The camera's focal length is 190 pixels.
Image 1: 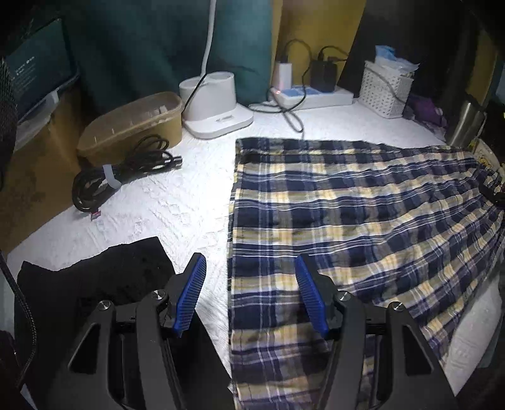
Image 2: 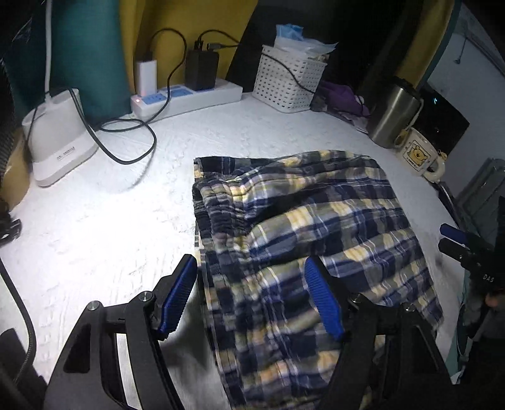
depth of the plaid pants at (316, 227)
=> 4.9 inches
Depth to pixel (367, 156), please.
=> 8.1 inches
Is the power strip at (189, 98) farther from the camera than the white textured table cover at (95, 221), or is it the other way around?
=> The power strip
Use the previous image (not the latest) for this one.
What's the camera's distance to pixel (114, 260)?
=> 4.9 inches
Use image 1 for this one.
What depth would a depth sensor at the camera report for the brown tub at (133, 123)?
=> 7.7 inches
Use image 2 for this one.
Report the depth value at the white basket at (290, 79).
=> 10.3 inches
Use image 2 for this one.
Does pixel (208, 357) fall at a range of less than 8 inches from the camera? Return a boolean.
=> True
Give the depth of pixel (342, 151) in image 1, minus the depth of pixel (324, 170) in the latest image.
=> 2.0 inches
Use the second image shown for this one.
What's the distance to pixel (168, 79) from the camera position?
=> 8.5 inches
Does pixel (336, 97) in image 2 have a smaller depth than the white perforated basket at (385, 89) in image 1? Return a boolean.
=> False
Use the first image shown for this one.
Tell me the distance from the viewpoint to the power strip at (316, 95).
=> 12.1 inches
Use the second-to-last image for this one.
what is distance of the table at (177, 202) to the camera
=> 7.4 inches
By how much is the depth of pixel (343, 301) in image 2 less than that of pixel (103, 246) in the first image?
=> 3.3 inches
